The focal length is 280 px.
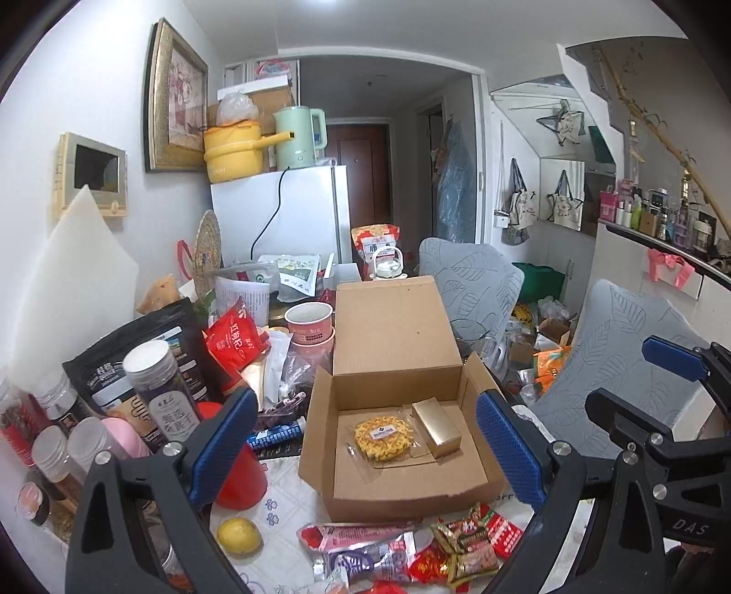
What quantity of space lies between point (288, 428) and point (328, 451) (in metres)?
0.119

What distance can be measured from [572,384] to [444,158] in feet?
6.714

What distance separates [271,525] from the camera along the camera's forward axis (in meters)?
0.290

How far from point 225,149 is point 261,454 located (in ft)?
2.964

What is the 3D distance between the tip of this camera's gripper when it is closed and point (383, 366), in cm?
35.5

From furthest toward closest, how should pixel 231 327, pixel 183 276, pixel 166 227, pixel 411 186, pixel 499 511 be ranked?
1. pixel 411 186
2. pixel 183 276
3. pixel 166 227
4. pixel 231 327
5. pixel 499 511

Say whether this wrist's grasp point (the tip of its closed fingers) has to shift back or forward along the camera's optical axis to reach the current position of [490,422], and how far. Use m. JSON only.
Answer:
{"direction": "back", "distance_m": 0.035}

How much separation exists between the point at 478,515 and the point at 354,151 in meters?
3.981

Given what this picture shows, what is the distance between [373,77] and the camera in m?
1.668

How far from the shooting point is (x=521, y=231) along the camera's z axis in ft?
6.114

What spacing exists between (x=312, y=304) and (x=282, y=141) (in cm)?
60.5

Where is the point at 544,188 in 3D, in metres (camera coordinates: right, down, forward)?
(1.490, -0.997, 1.809)

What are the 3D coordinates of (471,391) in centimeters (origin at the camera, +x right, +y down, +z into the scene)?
(17.9, 13.7, 43.2)

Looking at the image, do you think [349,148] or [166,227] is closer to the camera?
[166,227]

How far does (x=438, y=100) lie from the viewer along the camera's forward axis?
6.609 ft

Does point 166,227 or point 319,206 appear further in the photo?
point 319,206

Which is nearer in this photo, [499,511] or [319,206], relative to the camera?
[499,511]

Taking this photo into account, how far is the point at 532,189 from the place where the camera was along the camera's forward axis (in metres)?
1.786

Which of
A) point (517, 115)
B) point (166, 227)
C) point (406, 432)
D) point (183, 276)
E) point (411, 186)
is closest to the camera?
point (406, 432)

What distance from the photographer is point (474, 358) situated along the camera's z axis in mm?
441

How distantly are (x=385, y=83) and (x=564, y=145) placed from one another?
1644mm

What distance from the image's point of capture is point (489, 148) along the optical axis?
1.583 metres

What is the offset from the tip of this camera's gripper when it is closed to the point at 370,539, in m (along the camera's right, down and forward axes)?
(0.008, 0.250, 0.131)

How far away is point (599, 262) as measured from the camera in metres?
1.224

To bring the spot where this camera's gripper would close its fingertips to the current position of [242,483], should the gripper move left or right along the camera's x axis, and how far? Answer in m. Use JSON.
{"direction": "left", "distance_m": 0.163}

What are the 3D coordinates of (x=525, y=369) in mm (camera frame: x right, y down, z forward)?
(946, 353, 1431)

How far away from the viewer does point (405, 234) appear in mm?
3593
